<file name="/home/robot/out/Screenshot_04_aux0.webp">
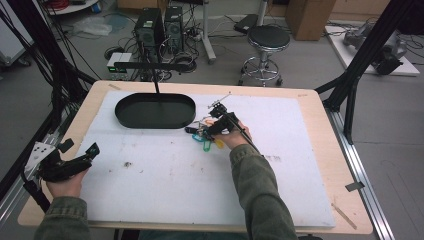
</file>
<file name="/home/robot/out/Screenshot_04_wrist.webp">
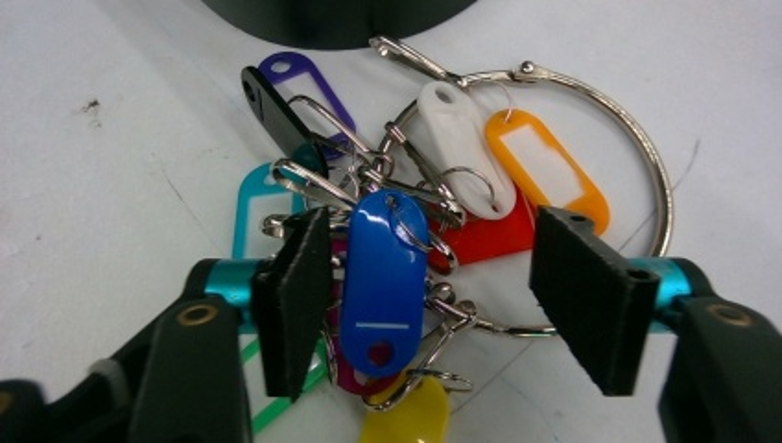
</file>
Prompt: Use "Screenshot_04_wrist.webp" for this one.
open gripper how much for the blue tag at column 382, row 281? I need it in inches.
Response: 0.8 inches

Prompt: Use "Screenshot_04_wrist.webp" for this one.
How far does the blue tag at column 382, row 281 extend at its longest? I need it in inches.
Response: 1.9 inches

